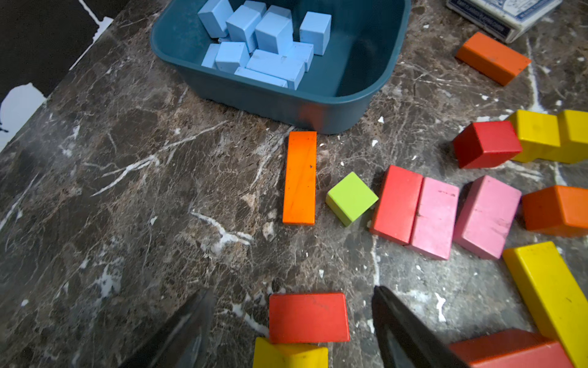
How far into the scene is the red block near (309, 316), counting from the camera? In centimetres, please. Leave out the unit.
15.7
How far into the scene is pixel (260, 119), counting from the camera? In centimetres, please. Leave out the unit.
24.2
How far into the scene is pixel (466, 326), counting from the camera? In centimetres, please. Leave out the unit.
15.6
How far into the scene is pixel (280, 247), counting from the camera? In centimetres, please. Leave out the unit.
19.0
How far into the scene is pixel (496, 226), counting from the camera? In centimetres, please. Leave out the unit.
16.4
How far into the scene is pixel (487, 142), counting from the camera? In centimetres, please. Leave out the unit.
17.3
